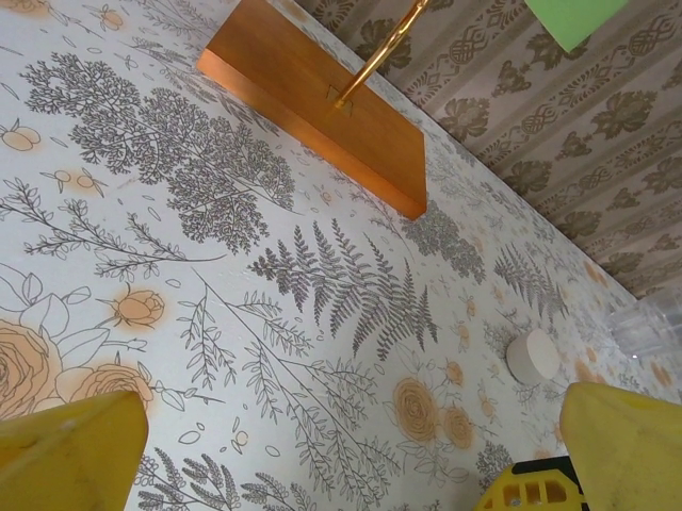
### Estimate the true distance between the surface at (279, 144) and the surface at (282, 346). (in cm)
15.4

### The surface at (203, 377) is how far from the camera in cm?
18.8

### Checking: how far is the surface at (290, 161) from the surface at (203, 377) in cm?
17.1

